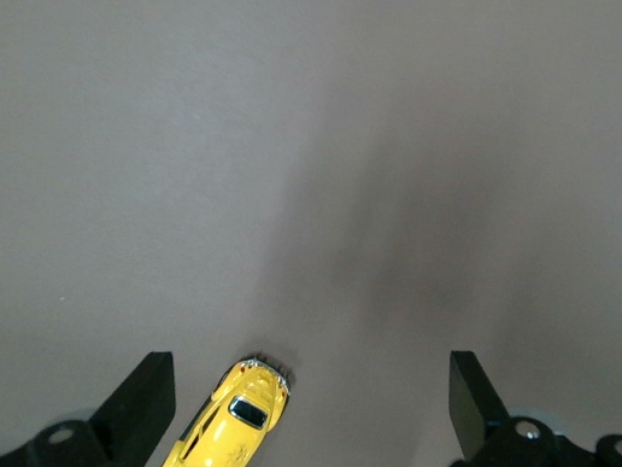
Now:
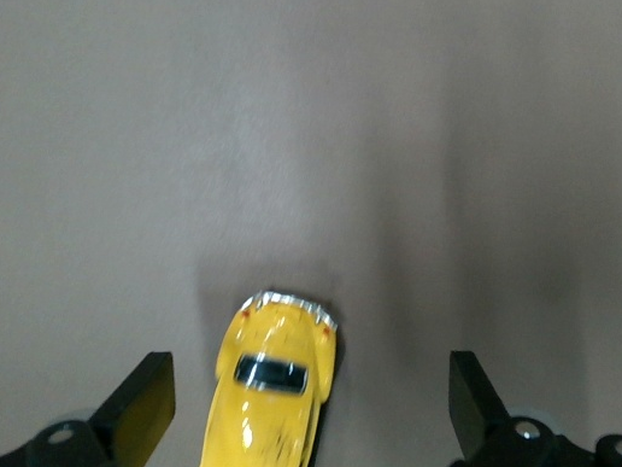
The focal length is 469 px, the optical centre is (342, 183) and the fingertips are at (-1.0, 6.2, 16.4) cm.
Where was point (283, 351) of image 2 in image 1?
[256, 399]
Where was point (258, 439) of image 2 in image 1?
[229, 446]
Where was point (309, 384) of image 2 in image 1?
[265, 424]
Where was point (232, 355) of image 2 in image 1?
[226, 390]
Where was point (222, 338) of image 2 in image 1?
[222, 377]
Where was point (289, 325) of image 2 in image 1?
[264, 383]
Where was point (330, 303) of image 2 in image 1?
[291, 371]
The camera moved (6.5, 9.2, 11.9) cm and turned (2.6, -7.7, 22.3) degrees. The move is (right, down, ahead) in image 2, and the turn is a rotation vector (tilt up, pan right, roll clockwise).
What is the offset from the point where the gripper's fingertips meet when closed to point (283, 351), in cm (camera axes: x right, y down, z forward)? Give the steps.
Match in image 1: (256, 399)
Lens distortion: small
With the camera's turn undone = (256, 399) rotated by (-2.6, 7.7, -22.3) degrees = (411, 429)
Disparity in x = 411 − 283 = 128 px
Pixels from centre = 411 − 342 = 69 px
Depth = (focal length × move right − pixels from centre × move ahead) ÷ disparity = (469 × 6.5 − 69 × 11.9) ÷ 128 = (3048.5 − 821.1) ÷ 128 = 2227.4 ÷ 128 = 17.4 cm
Right of the camera = (x − centre x) × depth ÷ focal length = (283 − 342) × 17.4 ÷ 469 = -2.2 cm
Down from the camera = (y − centre y) × depth ÷ focal length = (351 − 183) × 17.4 ÷ 469 = 6.2 cm
From the fingertips = (right, down, depth) − fingertips = (-2.2, 6.2, 17.4) − (-1.0, 6.2, 16.4) = (-1.2, 0.0, 1.0) cm
Is that point where the fingertips would close? maybe
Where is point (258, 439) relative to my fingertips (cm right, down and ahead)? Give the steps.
Match in image 1: (229, 446)
Lens distortion: small
With the camera's turn undone = (229, 446) rotated by (-2.6, 7.7, -22.3) degrees = (404, 484)
Disparity in x = 404 − 258 = 146 px
Pixels from centre = 404 − 342 = 62 px
Depth = (focal length × move right − pixels from centre × move ahead) ÷ disparity = (469 × 6.5 − 62 × 11.9) ÷ 146 = (3048.5 − 737.8) ÷ 146 = 2310.7 ÷ 146 = 15.8 cm
Right of the camera = (x − centre x) × depth ÷ focal length = (258 − 342) × 15.8 ÷ 469 = -2.8 cm
Down from the camera = (y − centre y) × depth ÷ focal length = (439 − 183) × 15.8 ÷ 469 = 8.6 cm
From the fingertips = (right, down, depth) − fingertips = (-2.8, 8.6, 15.8) − (-1.0, 6.2, 16.4) = (-1.8, 2.4, -0.6) cm
Is that point where the fingertips would close? no
